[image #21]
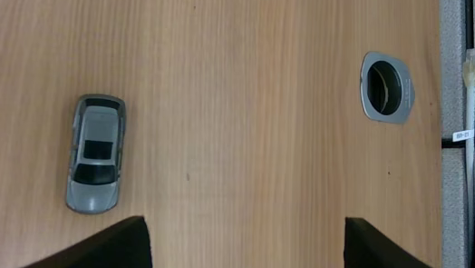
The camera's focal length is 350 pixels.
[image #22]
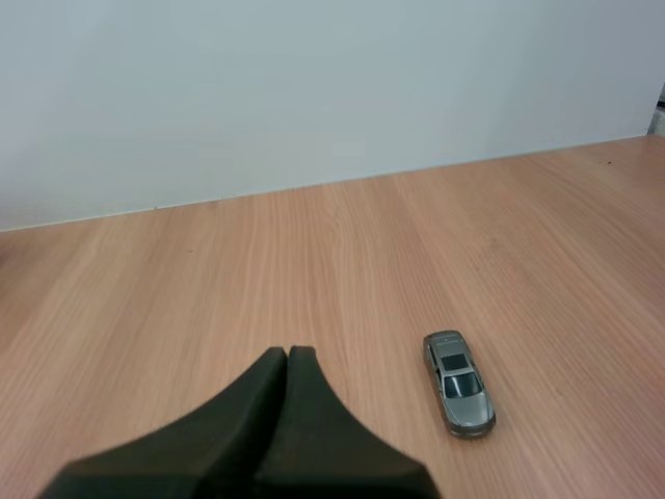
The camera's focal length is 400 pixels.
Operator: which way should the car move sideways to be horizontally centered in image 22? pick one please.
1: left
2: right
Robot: 1: left
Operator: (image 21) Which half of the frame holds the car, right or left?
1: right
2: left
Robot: 2: left
